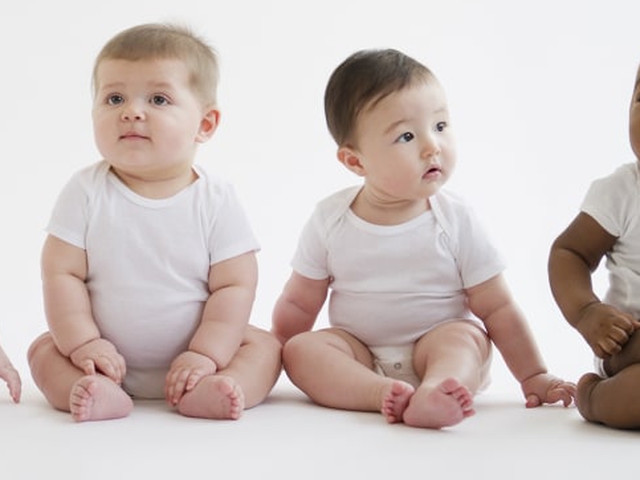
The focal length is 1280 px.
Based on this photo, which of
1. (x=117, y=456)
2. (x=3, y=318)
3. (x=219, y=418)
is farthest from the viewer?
(x=3, y=318)

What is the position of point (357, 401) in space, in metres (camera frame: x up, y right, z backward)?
(-0.29, 0.07, -2.32)

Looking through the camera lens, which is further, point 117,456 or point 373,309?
point 373,309

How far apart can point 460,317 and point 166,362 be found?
59 centimetres

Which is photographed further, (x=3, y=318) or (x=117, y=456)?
(x=3, y=318)

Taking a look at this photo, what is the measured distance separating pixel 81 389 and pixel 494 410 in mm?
757

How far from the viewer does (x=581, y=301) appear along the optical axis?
227cm

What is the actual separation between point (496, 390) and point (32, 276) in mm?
1435

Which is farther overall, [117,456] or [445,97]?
[445,97]

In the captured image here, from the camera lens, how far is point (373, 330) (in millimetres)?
2507

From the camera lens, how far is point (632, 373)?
210 centimetres

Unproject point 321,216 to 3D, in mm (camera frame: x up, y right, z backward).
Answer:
(47, 3, -2573)

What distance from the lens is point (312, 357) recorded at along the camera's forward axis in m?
2.41

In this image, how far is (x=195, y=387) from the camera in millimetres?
2254

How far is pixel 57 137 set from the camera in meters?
3.68

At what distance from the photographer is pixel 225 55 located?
3746 mm

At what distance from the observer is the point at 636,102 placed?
90.5 inches

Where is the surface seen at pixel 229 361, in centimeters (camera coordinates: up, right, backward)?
(-23, -17, -238)

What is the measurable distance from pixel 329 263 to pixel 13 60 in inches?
60.9

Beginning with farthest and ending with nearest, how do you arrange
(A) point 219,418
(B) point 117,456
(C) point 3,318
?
(C) point 3,318 → (A) point 219,418 → (B) point 117,456

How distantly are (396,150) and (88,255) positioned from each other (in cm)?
62

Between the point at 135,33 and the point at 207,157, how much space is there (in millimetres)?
1333

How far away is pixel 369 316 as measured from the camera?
2507 mm
